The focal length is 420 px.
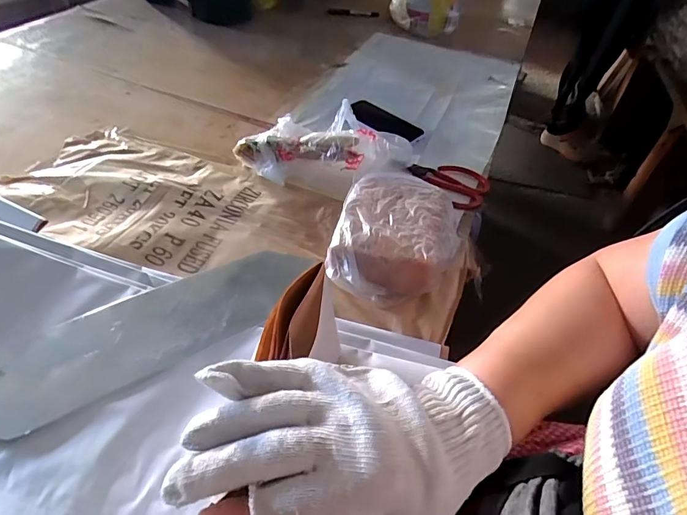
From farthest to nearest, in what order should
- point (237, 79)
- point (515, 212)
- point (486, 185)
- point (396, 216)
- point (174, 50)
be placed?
1. point (515, 212)
2. point (174, 50)
3. point (237, 79)
4. point (486, 185)
5. point (396, 216)

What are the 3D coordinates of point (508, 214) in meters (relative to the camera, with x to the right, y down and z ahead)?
(0.687, -0.179, 1.713)

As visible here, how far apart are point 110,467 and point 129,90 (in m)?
0.694

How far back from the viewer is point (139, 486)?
0.321m

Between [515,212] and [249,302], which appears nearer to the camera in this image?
[249,302]

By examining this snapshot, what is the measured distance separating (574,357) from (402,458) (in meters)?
0.152

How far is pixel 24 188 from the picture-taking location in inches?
22.42

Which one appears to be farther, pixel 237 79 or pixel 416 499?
pixel 237 79

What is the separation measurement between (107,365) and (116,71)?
2.246ft

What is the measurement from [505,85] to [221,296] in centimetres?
78.5

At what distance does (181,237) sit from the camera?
526mm

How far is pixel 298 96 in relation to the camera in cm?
80.1

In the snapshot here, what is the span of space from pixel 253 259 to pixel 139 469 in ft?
0.773

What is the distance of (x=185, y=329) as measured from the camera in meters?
0.415

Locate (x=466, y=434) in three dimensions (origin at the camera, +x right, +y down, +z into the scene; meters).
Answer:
(0.070, 0.101, 0.235)

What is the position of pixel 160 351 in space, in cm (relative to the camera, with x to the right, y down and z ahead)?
(-16.9, 8.8, 39.4)

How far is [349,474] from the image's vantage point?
0.200 m

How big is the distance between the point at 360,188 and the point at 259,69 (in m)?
0.529

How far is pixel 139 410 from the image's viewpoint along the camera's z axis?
1.164 ft

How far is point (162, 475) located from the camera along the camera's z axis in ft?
1.077

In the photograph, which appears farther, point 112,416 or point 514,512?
point 112,416

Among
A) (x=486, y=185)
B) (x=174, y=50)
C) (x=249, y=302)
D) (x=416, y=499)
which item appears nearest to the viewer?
(x=416, y=499)

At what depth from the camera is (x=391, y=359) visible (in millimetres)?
411
